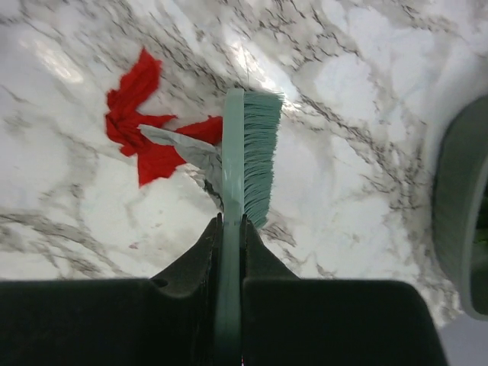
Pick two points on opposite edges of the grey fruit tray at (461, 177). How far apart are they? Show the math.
Real span ≈ 17.7 cm
Edge pixels: (460, 113), (460, 295)
Span in the image = 295 - 113 = 182 px
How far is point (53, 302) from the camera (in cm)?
3.1
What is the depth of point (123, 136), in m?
0.221
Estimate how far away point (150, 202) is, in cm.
25.2
